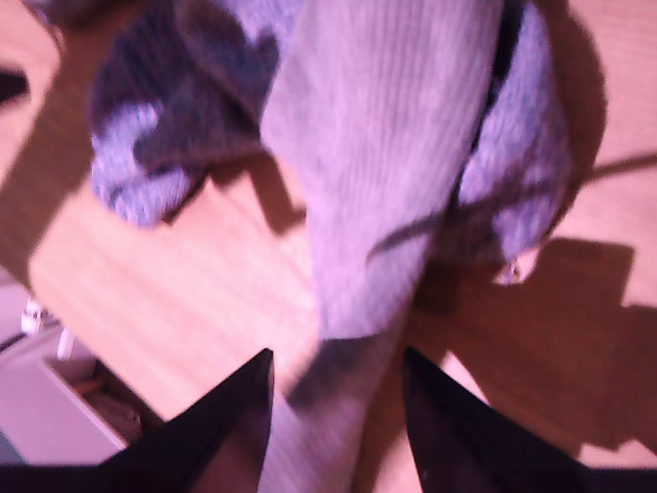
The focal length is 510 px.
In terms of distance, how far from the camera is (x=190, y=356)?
0.789ft

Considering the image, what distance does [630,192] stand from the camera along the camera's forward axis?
0.144 m

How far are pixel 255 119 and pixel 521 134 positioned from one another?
101 millimetres

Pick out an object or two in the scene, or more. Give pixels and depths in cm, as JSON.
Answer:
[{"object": "smooth grey sock", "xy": [390, 154], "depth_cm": 13.8}]

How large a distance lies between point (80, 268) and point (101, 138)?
8.1 cm

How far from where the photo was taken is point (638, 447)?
146 millimetres

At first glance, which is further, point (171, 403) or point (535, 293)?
point (171, 403)

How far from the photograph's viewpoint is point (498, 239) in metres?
0.149

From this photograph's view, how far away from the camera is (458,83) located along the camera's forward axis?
124 millimetres

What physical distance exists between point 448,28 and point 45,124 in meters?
0.248

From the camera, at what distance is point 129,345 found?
0.263 meters

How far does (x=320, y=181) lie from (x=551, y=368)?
93 millimetres

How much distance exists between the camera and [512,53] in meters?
0.121

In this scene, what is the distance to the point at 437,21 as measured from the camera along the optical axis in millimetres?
125

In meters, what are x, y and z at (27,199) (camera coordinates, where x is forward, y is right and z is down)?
(0.302, -0.177, -0.028)

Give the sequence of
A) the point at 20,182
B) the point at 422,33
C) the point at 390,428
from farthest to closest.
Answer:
the point at 20,182 > the point at 390,428 > the point at 422,33

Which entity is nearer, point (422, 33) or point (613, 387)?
point (422, 33)

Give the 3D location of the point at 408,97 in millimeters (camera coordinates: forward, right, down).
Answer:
(132, 21, -38)
